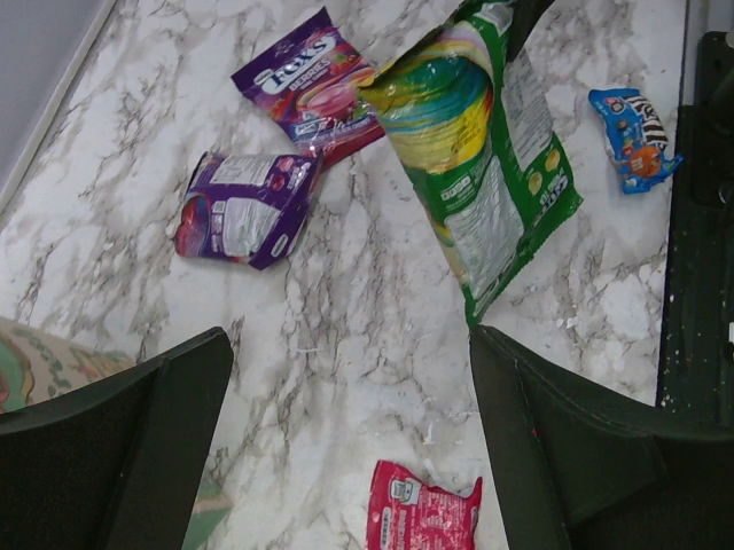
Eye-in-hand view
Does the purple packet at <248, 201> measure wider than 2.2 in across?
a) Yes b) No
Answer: a
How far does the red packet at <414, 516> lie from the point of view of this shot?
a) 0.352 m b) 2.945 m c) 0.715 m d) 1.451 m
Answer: a
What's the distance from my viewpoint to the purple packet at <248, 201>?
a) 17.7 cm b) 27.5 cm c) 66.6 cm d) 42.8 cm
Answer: d
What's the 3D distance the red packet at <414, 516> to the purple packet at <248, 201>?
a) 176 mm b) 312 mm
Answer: b
